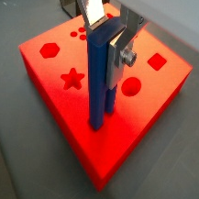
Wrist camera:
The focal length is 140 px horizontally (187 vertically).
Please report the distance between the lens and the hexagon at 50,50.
Estimated at 27.5 centimeters.

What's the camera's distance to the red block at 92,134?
The camera is 18.6 centimeters from the red block at 92,134.

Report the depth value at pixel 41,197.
That's 18.9 centimeters.

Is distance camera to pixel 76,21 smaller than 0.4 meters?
Yes

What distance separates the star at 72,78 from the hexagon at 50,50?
Estimated: 7.6 centimeters.

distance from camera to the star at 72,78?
Its depth is about 24.0 centimeters.

